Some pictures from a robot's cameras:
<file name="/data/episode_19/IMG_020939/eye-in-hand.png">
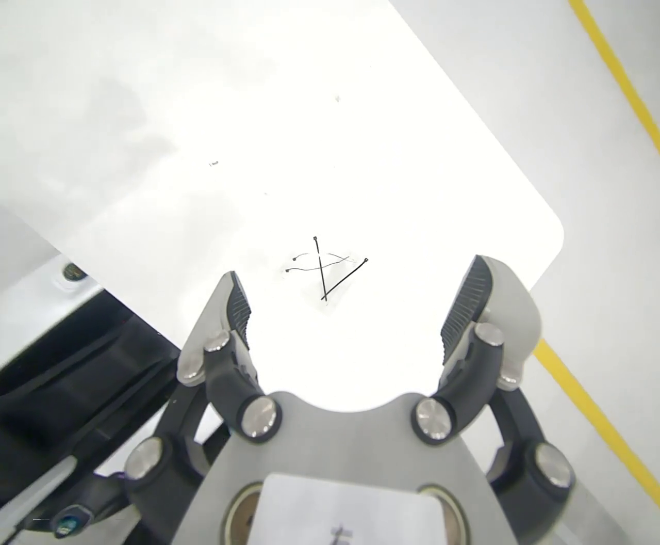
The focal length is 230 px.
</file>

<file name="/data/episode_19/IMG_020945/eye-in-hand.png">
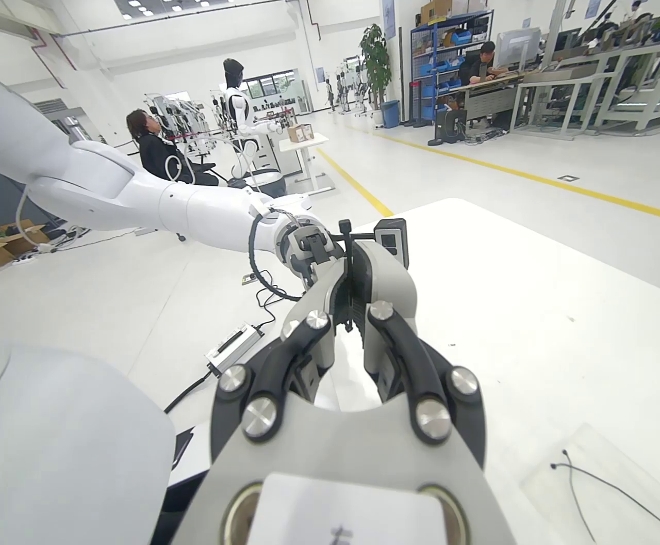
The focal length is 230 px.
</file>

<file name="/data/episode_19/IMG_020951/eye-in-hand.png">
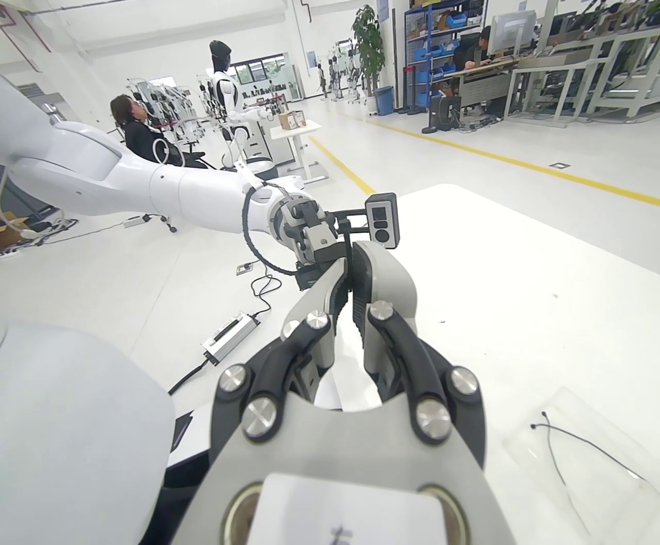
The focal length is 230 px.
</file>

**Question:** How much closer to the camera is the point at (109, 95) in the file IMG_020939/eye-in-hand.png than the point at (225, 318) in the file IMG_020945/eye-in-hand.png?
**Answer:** 1.172 m.

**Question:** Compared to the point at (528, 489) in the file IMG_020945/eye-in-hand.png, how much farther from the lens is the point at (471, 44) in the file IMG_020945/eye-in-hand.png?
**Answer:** About 3.789 m.

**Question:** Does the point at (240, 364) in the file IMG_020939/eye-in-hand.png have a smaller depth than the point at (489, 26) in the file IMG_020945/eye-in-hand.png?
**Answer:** Yes.

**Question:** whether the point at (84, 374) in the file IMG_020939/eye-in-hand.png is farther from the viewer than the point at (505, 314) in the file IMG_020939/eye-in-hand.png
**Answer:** Yes.

